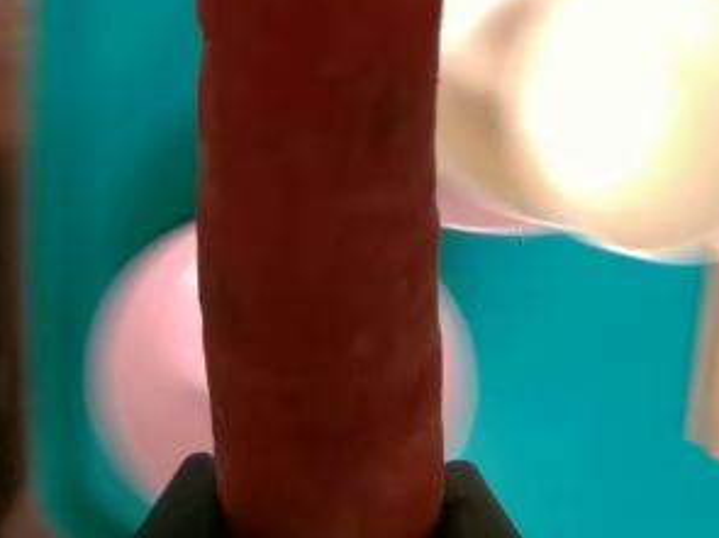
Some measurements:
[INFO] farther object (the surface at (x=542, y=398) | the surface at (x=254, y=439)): surface at (x=542, y=398)
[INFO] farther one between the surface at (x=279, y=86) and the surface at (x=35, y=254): surface at (x=35, y=254)
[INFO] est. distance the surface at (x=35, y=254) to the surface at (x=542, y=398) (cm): 19.9
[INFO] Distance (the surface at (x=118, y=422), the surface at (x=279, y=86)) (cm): 22.6
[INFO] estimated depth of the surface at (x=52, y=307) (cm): 29.4
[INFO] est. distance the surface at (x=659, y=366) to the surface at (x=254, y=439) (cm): 26.5
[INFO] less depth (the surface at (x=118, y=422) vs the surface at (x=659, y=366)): surface at (x=118, y=422)
